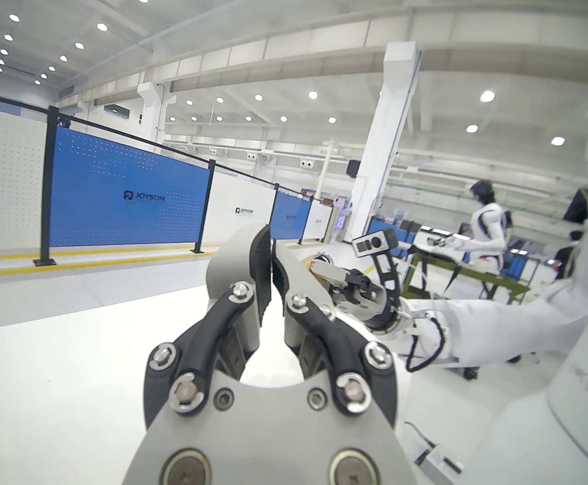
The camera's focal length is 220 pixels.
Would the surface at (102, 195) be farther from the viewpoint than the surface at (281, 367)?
Yep.
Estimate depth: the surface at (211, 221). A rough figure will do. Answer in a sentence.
Seen from the camera, the surface at (211, 221) lies at a depth of 2.8 m.
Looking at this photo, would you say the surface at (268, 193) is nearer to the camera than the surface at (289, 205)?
Yep.
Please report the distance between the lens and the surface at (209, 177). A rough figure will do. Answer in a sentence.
The scene depth at the surface at (209, 177) is 2.6 m.
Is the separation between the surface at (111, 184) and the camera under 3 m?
Yep.
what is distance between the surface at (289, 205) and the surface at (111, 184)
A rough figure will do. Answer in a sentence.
A string stretched from the surface at (289, 205) to the surface at (111, 184) would measure 2.9 m.
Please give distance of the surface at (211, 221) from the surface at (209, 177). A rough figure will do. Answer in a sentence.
The distance of the surface at (211, 221) from the surface at (209, 177) is about 0.6 m.
